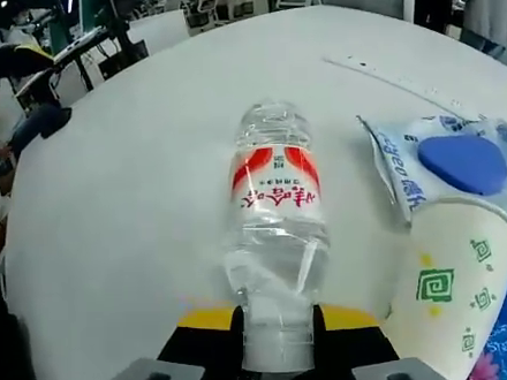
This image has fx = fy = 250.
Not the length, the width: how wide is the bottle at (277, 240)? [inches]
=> 1.9 inches, roughly.
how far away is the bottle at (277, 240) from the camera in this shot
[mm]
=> Maybe 115 millimetres.
